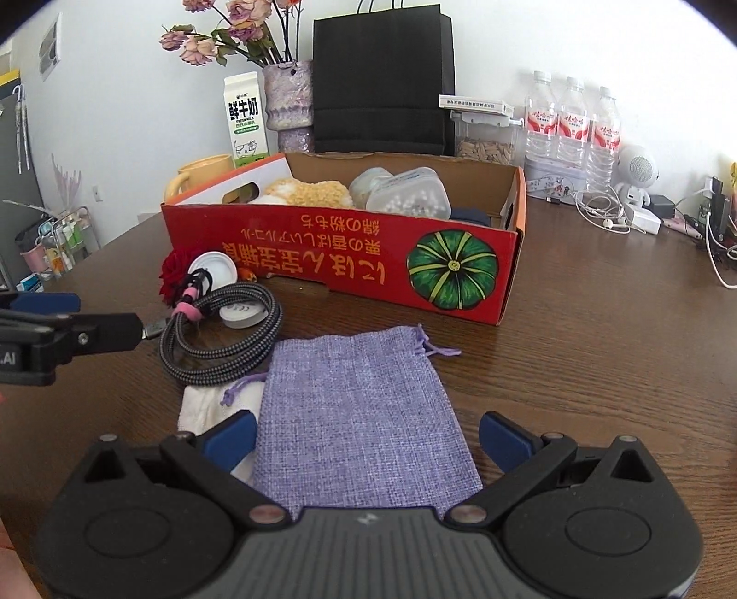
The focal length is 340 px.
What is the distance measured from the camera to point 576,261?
0.30m

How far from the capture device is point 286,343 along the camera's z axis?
20.3 cm

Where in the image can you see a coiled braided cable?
(221, 341)

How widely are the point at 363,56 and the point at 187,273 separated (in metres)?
0.50

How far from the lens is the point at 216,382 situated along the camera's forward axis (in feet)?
0.58

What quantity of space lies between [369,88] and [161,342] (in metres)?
0.54

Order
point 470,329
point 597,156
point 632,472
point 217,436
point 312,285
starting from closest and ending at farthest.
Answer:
point 632,472
point 217,436
point 470,329
point 312,285
point 597,156

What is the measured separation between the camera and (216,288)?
0.787 ft

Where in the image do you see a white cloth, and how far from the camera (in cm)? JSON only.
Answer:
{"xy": [217, 406], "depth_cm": 16.5}

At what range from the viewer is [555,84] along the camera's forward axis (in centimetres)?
41.8

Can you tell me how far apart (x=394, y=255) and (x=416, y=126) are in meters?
0.41

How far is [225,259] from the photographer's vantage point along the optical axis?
0.25 m

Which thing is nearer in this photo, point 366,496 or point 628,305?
point 366,496

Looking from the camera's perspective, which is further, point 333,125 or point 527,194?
point 333,125

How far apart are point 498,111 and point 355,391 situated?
440 mm

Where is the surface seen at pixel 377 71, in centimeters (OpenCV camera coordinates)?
(1.4, -44.8, 46.1)

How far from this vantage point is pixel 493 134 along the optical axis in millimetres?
456

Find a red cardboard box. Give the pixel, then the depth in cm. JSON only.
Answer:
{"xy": [350, 272], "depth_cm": 24.3}

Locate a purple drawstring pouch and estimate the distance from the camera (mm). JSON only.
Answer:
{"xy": [359, 415], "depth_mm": 161}

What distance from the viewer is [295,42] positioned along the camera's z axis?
50.9cm

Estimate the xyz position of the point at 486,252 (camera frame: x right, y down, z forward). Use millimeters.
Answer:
(70, -48, 192)
